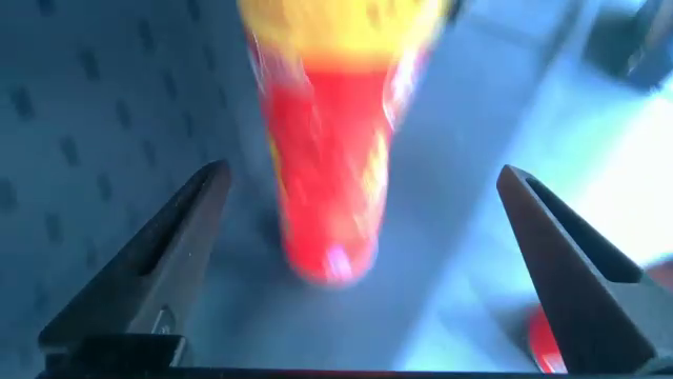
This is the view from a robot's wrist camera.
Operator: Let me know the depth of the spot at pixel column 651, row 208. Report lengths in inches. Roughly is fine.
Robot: 12 inches
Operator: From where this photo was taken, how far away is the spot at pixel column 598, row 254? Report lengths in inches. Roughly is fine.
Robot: 3 inches
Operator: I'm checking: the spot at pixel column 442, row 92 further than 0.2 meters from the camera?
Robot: Yes
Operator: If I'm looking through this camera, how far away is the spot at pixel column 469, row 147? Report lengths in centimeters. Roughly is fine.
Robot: 31 centimeters
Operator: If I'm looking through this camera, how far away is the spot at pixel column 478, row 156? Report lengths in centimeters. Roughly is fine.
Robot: 31 centimeters
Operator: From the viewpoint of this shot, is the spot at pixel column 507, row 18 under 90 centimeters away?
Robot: Yes
